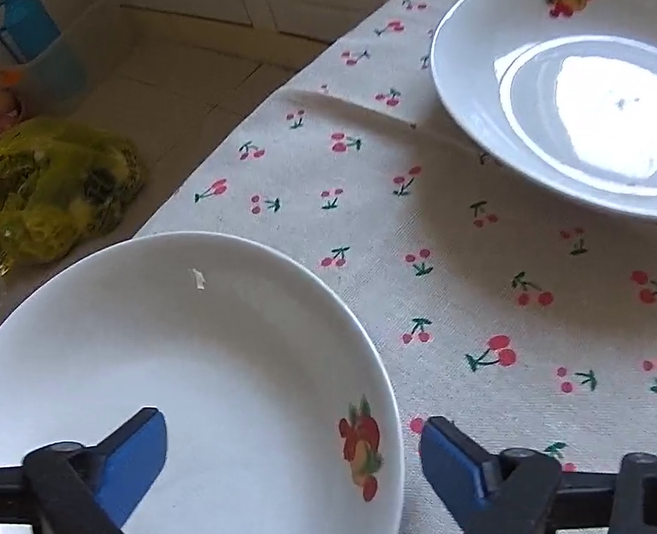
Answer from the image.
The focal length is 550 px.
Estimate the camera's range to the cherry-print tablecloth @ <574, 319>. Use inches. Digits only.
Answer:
7.1
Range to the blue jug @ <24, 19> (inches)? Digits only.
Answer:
46.9
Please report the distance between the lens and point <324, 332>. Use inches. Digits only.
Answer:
6.7
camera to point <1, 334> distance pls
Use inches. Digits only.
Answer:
7.0
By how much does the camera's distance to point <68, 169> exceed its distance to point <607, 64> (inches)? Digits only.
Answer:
28.7
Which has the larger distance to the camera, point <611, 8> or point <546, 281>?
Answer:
point <611, 8>
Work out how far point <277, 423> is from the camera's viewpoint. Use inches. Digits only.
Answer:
7.0
